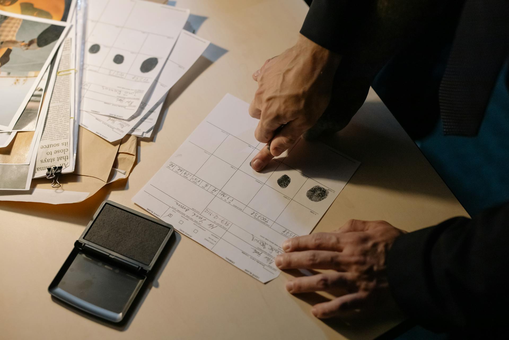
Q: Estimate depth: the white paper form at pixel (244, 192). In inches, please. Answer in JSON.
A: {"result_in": 21.3}
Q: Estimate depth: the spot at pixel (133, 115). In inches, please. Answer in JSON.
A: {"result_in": 24.0}
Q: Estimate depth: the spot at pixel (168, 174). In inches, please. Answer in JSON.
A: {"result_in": 22.0}
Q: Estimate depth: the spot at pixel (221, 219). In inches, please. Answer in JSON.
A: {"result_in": 20.5}
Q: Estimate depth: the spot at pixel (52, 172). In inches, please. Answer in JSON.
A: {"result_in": 21.6}
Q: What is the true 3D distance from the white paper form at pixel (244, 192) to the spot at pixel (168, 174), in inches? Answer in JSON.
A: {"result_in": 4.1}
